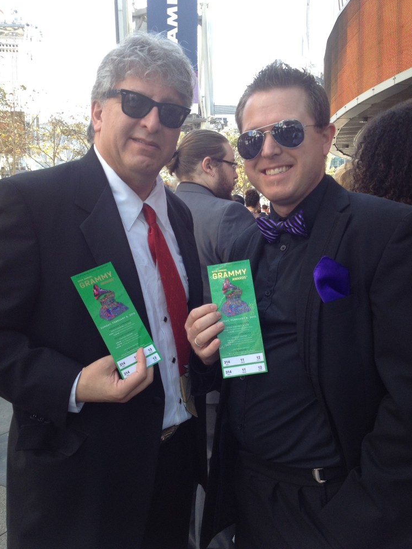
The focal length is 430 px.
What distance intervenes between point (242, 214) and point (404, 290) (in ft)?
6.78

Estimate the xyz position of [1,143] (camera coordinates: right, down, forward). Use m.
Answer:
(-11.67, -7.45, 24.80)

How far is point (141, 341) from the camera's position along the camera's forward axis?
5.46 ft

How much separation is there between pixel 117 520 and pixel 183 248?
4.17 ft

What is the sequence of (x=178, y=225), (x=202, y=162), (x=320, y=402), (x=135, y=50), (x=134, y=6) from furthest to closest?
1. (x=134, y=6)
2. (x=202, y=162)
3. (x=178, y=225)
4. (x=135, y=50)
5. (x=320, y=402)

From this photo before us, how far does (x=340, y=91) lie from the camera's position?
13.8m

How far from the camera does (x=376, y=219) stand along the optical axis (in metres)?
1.51

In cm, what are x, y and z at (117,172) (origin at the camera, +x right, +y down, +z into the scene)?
(-40, -46, 197)

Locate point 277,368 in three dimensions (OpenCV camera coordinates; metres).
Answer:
(0.27, 0.36, 1.65)

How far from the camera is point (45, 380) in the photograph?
1593 millimetres

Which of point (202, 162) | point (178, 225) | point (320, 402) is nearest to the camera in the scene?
point (320, 402)

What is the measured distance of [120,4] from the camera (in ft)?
25.3

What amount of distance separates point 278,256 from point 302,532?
105cm

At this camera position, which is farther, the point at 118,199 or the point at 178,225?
the point at 178,225

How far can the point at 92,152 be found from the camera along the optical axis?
6.46 ft

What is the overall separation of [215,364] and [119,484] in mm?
632

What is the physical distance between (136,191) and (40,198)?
1.61 ft

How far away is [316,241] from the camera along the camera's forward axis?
1.62 meters

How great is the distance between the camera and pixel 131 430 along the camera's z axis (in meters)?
1.79

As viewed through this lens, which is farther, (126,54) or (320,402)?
(126,54)

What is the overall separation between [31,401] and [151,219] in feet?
3.05

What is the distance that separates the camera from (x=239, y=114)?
195 cm

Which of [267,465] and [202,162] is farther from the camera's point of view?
[202,162]
